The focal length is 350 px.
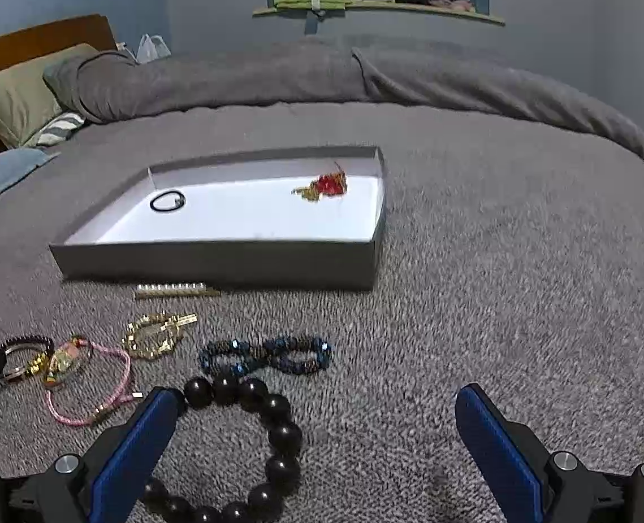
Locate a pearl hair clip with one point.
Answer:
(175, 290)

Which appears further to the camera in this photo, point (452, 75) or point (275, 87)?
point (275, 87)

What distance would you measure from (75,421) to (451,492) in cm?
19.2

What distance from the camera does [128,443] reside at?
7.0 centimetres

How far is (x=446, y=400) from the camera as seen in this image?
150 millimetres

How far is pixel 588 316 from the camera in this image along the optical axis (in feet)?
0.600

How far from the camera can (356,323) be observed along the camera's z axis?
0.652ft

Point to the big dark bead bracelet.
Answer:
[277,456]

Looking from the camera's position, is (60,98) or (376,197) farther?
(60,98)

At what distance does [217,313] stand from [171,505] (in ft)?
0.414

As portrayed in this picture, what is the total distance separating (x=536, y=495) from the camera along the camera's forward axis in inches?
2.06

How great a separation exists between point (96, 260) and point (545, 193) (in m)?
0.457

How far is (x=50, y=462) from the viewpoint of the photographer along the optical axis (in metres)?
0.120

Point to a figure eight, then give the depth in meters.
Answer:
[267,355], 0.182 meters

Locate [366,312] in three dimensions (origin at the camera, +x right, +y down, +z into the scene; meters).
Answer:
(0.026, 0.030, 0.206)

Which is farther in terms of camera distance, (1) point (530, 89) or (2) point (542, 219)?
(1) point (530, 89)

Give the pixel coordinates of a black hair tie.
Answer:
(167,201)

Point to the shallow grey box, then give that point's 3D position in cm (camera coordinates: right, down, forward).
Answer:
[214,264], at (-7.2, 0.1, 22.8)

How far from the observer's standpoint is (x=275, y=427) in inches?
5.37

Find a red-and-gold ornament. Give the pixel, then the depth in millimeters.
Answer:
[324,184], 343 millimeters

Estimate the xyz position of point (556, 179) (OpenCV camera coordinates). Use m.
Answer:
(0.303, -0.114, 0.369)

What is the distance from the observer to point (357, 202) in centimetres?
32.0

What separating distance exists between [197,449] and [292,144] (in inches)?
17.54
